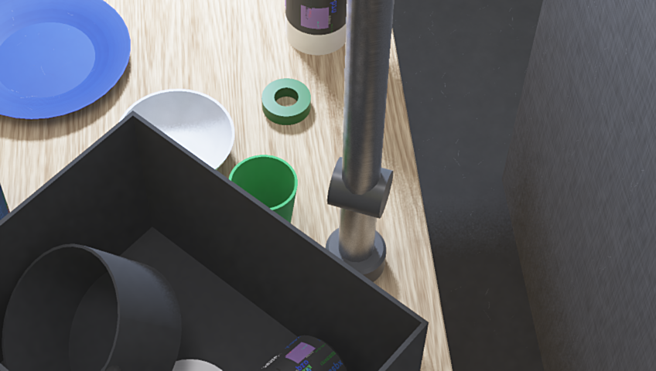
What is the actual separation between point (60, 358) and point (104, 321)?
6.4cm

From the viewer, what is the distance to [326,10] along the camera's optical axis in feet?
5.27

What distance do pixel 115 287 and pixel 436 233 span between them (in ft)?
4.46

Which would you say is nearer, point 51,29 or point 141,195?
point 141,195

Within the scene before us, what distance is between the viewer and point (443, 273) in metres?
2.46

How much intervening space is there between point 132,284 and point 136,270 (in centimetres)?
3.1

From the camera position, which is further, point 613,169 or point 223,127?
point 613,169

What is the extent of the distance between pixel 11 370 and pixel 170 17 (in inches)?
23.84

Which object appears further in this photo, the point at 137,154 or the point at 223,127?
the point at 223,127

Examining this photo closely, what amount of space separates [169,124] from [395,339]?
19.44 inches

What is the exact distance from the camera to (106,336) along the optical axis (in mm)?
1350

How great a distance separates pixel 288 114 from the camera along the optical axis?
1.59 metres

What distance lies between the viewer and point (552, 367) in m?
2.28

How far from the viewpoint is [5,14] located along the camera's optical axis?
168.9 cm

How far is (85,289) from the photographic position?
4.526ft

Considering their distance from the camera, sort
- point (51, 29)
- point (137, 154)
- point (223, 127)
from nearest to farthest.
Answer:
1. point (137, 154)
2. point (223, 127)
3. point (51, 29)

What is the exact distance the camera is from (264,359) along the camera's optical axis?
4.612 feet

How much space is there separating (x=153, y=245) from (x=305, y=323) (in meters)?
0.23

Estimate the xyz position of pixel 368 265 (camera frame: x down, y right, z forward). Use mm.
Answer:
(93, 47, 1443)

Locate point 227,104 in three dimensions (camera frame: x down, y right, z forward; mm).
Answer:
(-106, -132, 1623)

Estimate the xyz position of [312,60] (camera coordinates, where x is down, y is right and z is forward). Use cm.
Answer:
(-16.9, -2.0, 167.0)

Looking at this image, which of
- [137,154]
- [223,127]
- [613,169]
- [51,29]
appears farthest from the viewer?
[613,169]

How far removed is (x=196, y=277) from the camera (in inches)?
57.74
